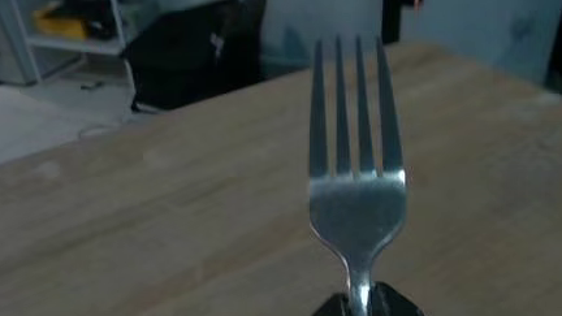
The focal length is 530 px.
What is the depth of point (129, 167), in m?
0.436
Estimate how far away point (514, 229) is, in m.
0.355
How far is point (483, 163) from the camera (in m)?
0.419
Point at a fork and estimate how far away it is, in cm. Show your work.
Position in the image: (357, 207)
Edge pixels: (311, 223), (402, 223)
Span in pixels = 402 − 311 = 91 px
Actual span ≈ 2.1 cm
Depth = focal length × actual span / span in pixels = 530 × 2.1 / 91 = 12.2 cm
